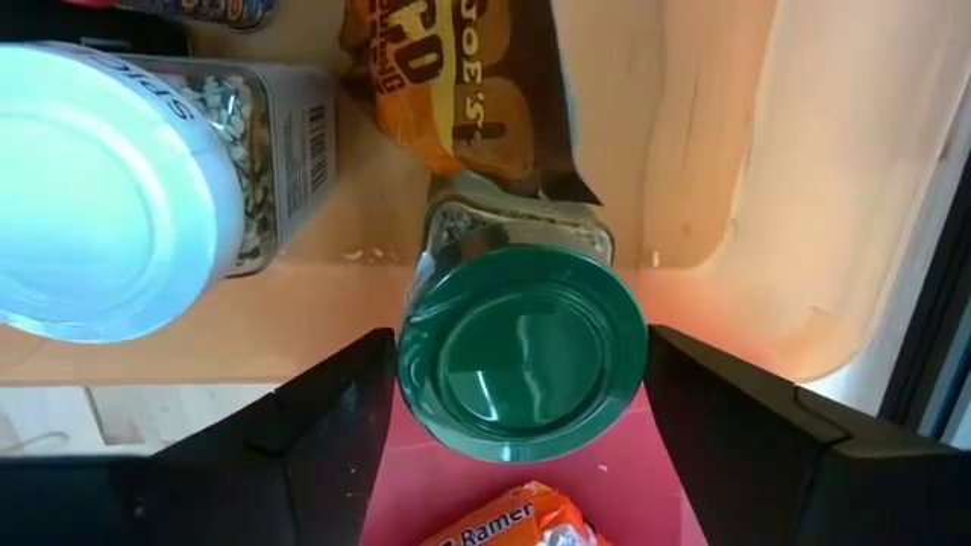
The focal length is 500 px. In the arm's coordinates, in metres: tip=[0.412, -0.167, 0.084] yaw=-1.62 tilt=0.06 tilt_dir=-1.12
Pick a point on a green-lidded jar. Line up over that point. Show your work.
Green-lidded jar: pixel (524, 352)
Going straight down, the gripper lands at: (530, 352)
Error right in the image ~ -0.004 m
Error up in the image ~ 0.011 m
Image right, in the arm's axes = (cos(yaw), sin(yaw)) = (cos(-1.62), sin(-1.62)) = (-0.049, -0.999)
Image up, in the arm's axes = (-sin(yaw), cos(yaw)) = (0.999, -0.049)
Move = error right * image right + error up * image up = -0.004 * (-0.049, -0.999) + 0.011 * (0.999, -0.049) = (0.011, 0.003) m
Goal = tip + move = (0.412, -0.167) + (0.011, 0.003) = (0.423, -0.164) m
Distance to move = sqrt(0.011**2 + 0.003**2) = 0.011 m
Lined up before moving (within 0.02 m)? 0.011 < 0.02, so yes
